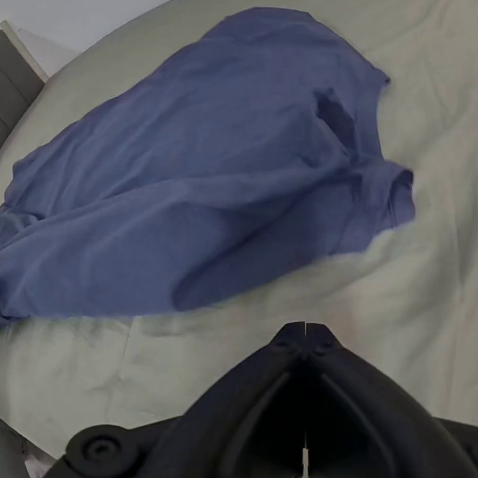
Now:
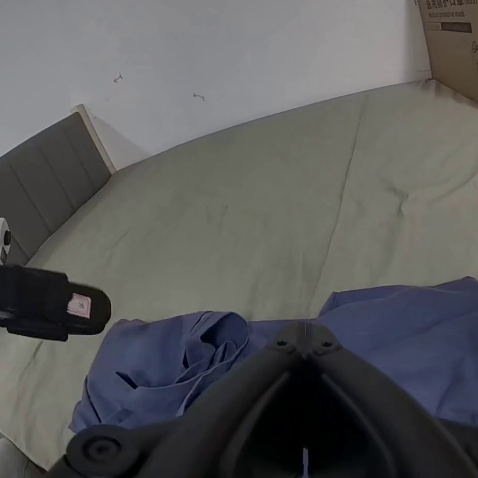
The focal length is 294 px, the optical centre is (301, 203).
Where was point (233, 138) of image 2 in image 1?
[158, 16]
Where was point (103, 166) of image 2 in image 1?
[34, 77]
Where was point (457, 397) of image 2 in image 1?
hidden
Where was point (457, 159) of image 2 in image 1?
[399, 10]
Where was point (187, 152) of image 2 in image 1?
[113, 40]
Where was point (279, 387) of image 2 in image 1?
on the gripper
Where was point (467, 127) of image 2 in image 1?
out of view
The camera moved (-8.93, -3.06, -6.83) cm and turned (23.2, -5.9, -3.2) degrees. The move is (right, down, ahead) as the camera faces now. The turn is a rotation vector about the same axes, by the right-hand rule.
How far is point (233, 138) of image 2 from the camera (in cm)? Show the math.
Match in image 1: (158, 16)
Lens distortion: too large to triangulate
Depth ~ 100.1 cm
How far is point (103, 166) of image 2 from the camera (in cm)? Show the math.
Match in image 1: (34, 77)
Lens distortion: too large to triangulate
Depth ~ 121.0 cm
